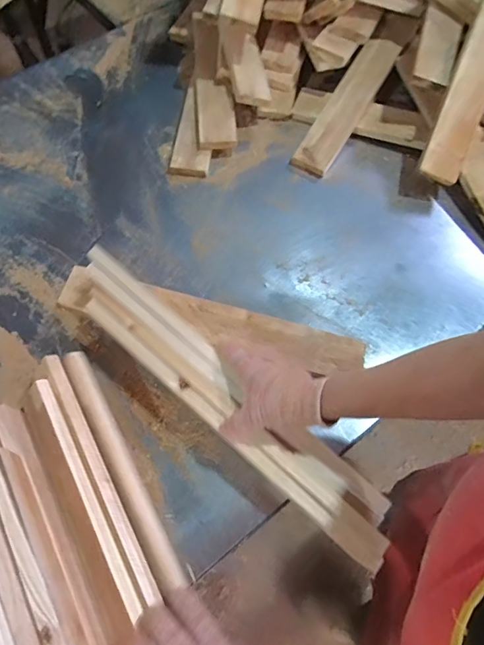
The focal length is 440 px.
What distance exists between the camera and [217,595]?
3.923ft

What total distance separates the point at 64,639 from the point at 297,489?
28.2cm

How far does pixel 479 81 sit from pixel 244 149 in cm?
44.8

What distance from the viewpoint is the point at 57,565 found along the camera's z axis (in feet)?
1.586

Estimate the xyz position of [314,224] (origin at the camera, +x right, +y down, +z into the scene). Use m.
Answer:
(0.132, -0.179, 0.803)

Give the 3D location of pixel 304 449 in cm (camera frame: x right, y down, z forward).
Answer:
(7.9, 16.1, 55.5)

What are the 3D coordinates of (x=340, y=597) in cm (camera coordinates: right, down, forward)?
(26.1, 73.0, 116.2)

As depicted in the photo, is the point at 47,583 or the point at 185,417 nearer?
the point at 47,583

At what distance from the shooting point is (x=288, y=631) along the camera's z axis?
116.0 cm

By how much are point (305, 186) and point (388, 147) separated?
200 millimetres

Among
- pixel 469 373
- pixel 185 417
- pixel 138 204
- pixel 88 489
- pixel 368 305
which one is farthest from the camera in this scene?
pixel 138 204

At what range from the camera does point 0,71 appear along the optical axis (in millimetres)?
1870

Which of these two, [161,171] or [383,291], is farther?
[161,171]

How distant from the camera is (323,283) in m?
0.749

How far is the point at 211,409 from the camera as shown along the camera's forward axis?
0.570m

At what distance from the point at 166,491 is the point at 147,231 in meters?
0.442

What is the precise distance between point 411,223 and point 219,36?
52.8cm

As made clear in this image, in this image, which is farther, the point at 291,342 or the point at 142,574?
the point at 291,342

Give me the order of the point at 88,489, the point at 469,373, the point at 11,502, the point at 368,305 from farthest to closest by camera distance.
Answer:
the point at 368,305 > the point at 88,489 > the point at 11,502 > the point at 469,373

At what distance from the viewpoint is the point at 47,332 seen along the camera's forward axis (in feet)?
2.298

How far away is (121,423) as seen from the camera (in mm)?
631

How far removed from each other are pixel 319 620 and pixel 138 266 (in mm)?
1042

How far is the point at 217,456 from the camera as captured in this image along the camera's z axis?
62.2cm
